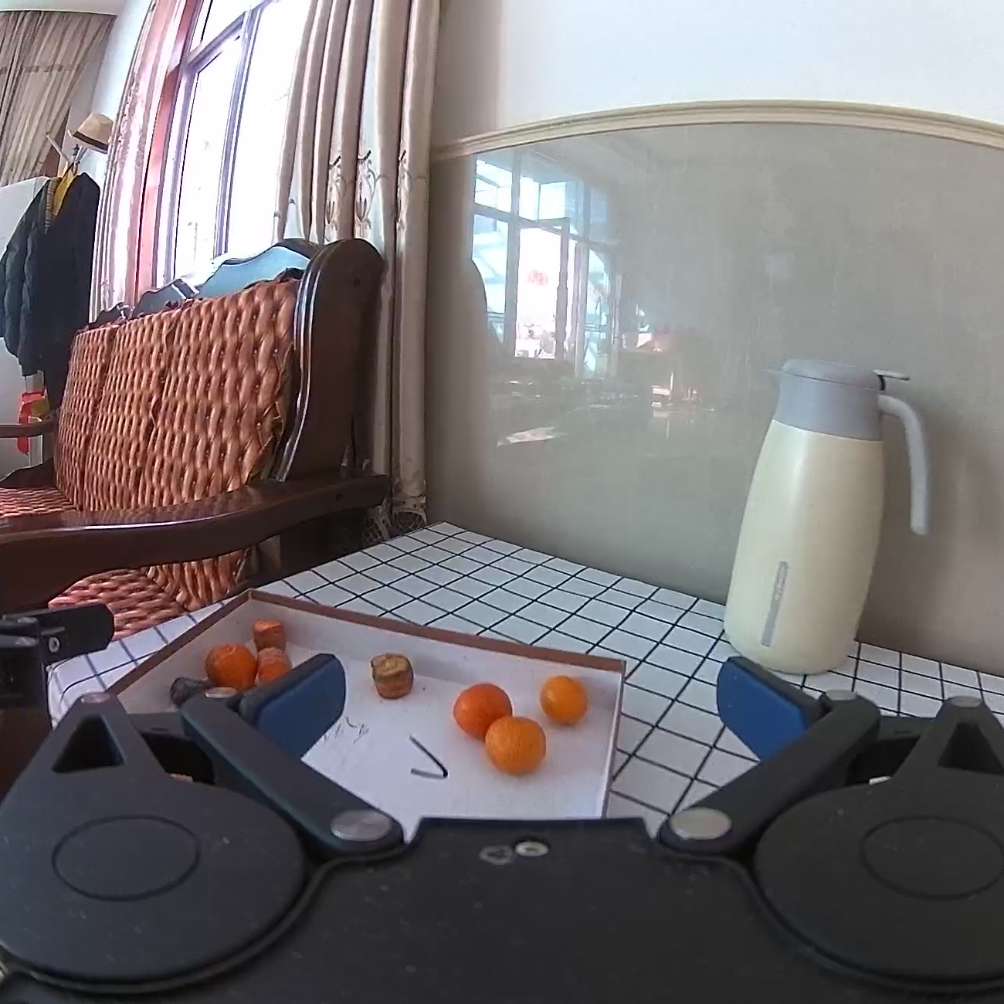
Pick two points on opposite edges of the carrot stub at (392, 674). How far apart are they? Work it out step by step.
Real size ≈ 3.6 cm
Opposite edges: (388, 653), (397, 699)
Apparent size = √((397 − 388)² + (699 − 653)²) = 47 px
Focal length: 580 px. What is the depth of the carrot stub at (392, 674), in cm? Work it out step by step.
Depth = focal length × real size / apparent size = 580 × 3.6 / 47 = 44.4 cm
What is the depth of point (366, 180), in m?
0.73
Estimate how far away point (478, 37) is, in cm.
66.1
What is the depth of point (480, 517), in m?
0.84
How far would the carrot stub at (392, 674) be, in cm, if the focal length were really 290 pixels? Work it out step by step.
Depth = focal length × real size / apparent size = 290 × 3.6 / 47 = 22.2 cm
